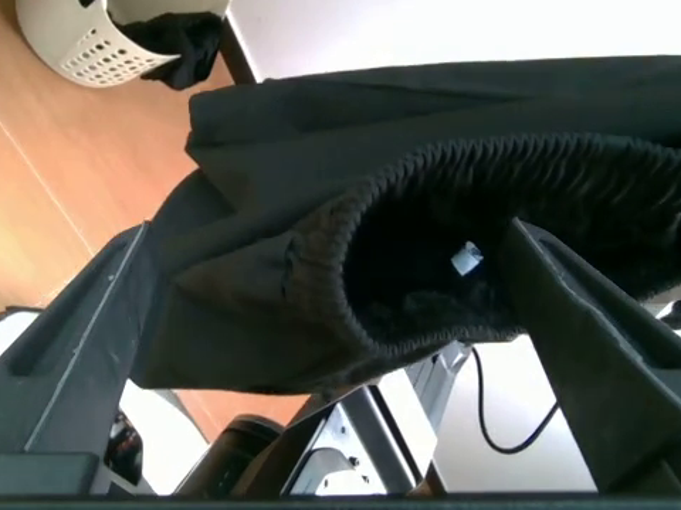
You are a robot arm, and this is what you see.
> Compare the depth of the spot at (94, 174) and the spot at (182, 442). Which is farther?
the spot at (94, 174)
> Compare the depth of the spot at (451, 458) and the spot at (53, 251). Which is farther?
the spot at (451, 458)
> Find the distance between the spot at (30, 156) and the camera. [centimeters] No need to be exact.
106 centimeters
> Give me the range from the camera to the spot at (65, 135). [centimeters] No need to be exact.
114 centimeters
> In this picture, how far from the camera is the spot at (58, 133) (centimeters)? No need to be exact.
112 centimeters
